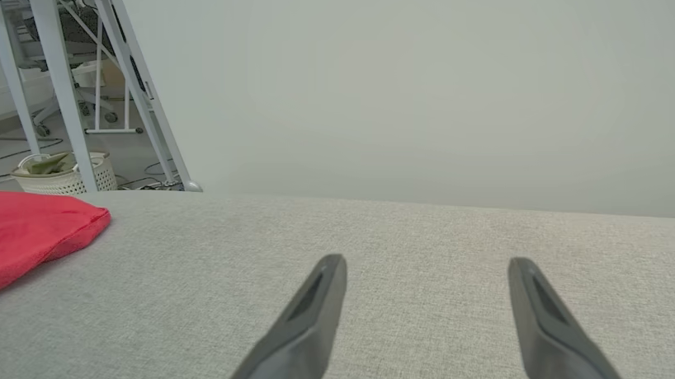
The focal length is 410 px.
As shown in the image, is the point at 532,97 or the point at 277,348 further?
the point at 532,97

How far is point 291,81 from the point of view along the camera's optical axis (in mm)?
717

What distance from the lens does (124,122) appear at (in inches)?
101.92

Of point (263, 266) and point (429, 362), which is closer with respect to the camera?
point (429, 362)

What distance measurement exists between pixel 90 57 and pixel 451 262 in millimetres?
2855

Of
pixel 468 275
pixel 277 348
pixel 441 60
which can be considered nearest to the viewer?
pixel 277 348

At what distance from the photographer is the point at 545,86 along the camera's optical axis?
52.1 centimetres

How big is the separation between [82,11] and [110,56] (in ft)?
0.79

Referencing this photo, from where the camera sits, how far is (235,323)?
1.018ft

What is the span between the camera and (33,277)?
16.82 inches

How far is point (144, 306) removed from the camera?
0.35 m

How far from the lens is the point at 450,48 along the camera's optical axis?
564 millimetres

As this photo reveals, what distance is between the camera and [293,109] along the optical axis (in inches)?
29.17

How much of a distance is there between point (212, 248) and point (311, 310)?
1.156 feet

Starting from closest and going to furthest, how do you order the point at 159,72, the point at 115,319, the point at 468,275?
the point at 468,275 → the point at 115,319 → the point at 159,72

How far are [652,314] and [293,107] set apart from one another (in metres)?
0.62

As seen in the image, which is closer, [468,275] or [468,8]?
[468,275]

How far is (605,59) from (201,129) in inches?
28.36

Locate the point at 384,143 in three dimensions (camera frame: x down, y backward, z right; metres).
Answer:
(-0.076, -0.683, 0.079)

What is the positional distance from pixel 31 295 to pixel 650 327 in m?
0.51

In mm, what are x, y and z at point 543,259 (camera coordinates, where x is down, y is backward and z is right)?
(59, -320, 176)

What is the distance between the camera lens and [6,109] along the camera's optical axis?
2.98m

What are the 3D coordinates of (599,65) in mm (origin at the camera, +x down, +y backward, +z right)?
(-161, -479, 331)
